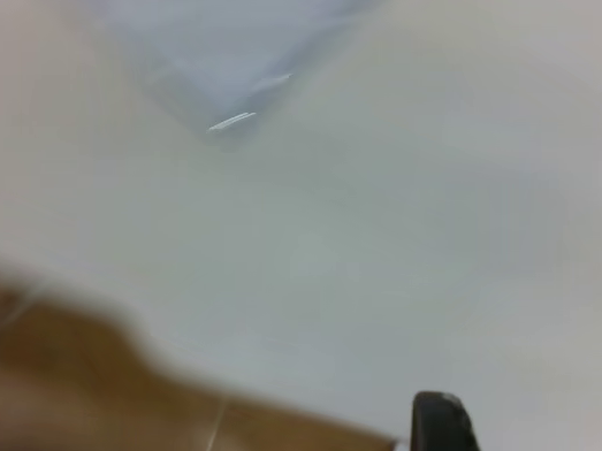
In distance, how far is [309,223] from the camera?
47.0 centimetres

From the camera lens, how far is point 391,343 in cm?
44.6

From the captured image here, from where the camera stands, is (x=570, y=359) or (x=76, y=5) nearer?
(x=570, y=359)

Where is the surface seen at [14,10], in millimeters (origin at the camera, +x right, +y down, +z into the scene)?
(-209, -156, 518)

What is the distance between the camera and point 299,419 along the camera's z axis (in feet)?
1.416

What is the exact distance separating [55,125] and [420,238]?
0.263 meters

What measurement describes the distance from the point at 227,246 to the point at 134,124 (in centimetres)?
11.1

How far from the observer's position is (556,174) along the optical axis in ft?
1.582

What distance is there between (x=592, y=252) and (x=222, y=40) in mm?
293

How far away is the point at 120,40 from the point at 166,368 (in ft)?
0.781

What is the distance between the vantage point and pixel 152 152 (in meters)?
0.485

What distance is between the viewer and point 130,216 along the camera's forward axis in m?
0.471

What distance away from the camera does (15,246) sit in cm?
46.4

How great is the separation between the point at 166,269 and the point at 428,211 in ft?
0.589

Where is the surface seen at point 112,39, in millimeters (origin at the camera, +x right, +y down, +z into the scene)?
(-136, -134, 510)

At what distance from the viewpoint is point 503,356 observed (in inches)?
17.46

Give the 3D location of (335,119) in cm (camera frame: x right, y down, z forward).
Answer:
(2.4, -7.5, 49.4)

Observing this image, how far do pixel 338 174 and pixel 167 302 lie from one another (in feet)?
0.473

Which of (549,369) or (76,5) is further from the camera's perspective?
(76,5)

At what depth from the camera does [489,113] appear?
496 mm
